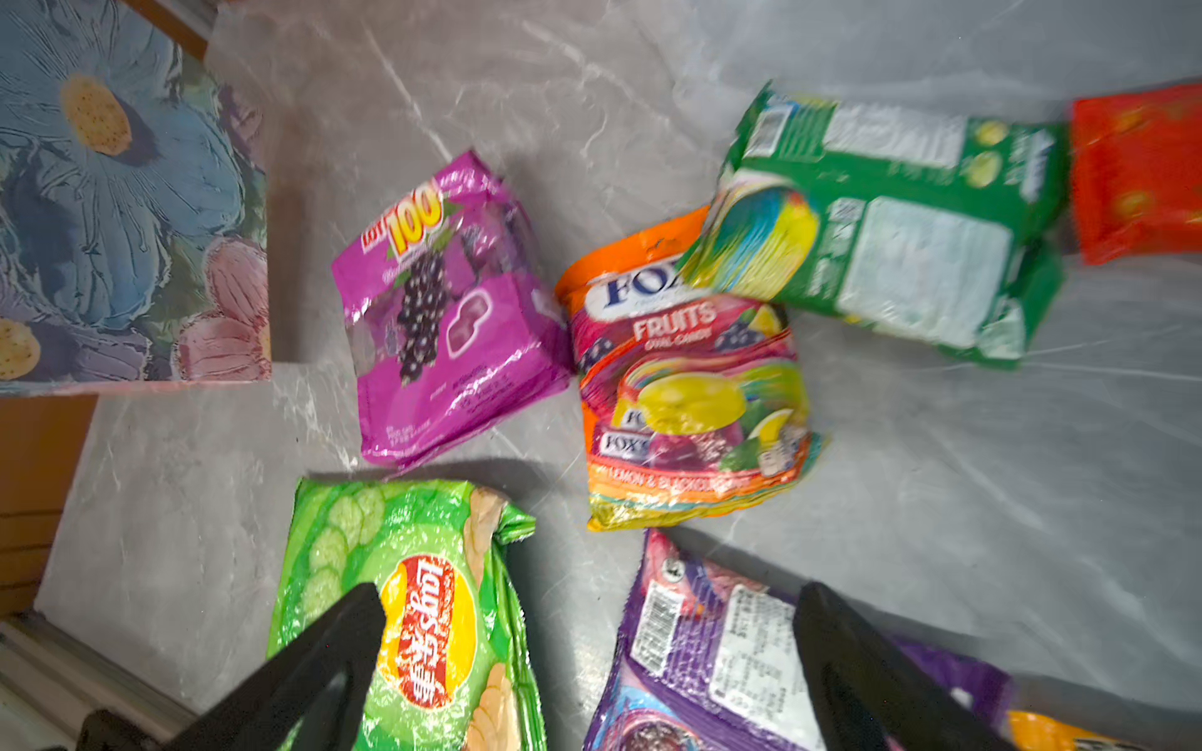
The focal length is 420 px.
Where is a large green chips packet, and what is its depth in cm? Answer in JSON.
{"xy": [883, 214], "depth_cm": 20.5}
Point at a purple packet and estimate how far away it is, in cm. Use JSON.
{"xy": [457, 330], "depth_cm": 24.3}
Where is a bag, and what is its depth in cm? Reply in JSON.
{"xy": [698, 439], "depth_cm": 21.3}
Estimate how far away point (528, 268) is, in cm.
24.6
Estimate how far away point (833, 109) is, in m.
0.234
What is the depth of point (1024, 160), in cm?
20.1
